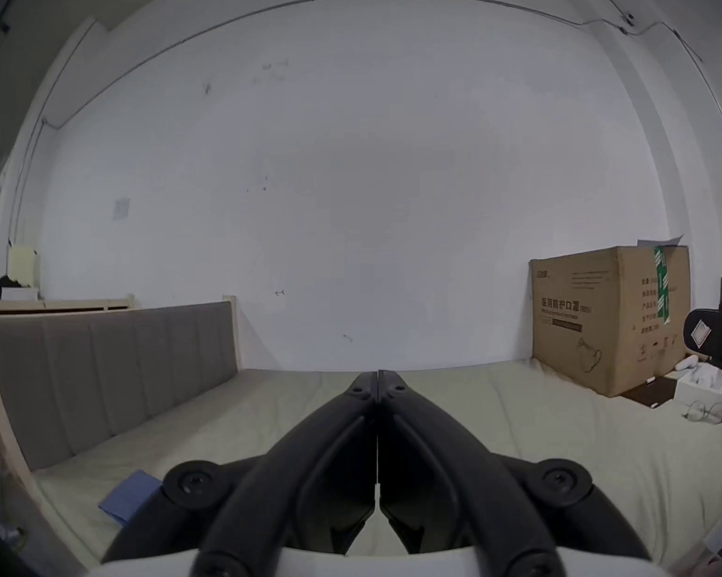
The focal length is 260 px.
| the spot at column 308, row 183 distance from viewpoint | 1.25 m |
| depth to the spot at column 254, row 369 | 1.28 m |
| farther one between the spot at column 183, row 311 and the spot at column 320, row 170 | the spot at column 320, row 170 |
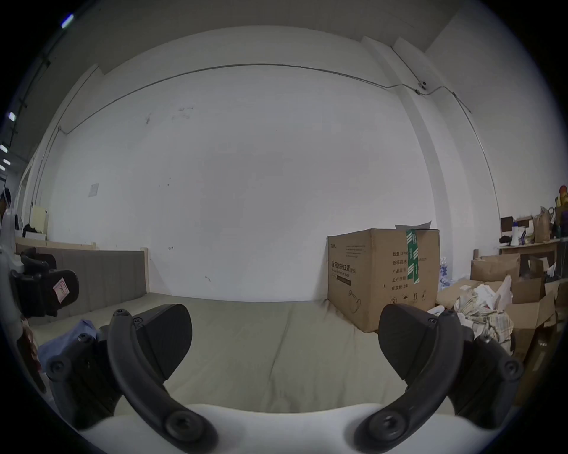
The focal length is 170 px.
| the spot at column 237, row 240 distance from viewpoint | 1.22 m |
| depth to the spot at column 377, row 149 | 1.47 m |
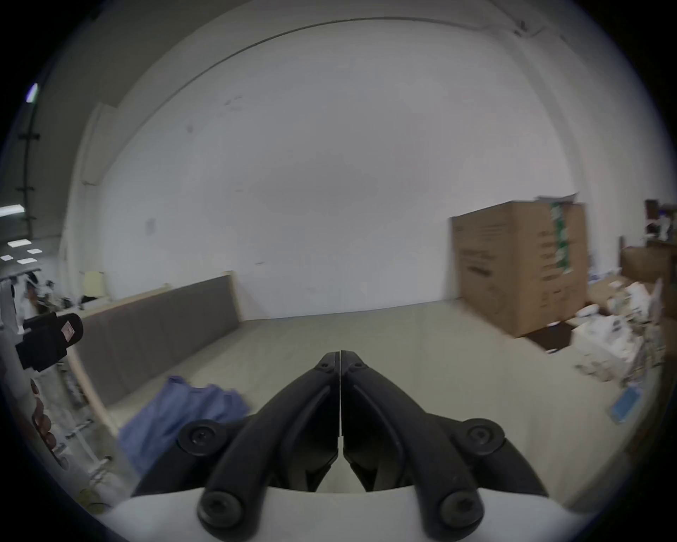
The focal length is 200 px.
| the spot at column 380, row 231 distance from viewpoint | 1.15 m |
| depth to the spot at column 351, row 264 | 1.20 m |
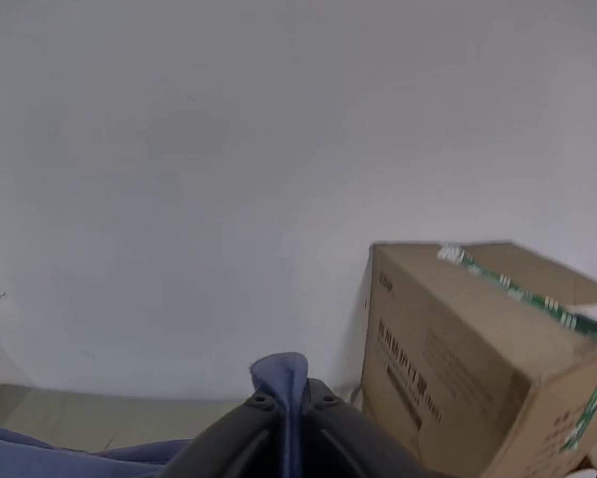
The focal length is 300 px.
| the spot at column 51, row 169 distance from viewpoint | 0.67 m |
| depth to the spot at column 65, row 88 | 0.62 m |
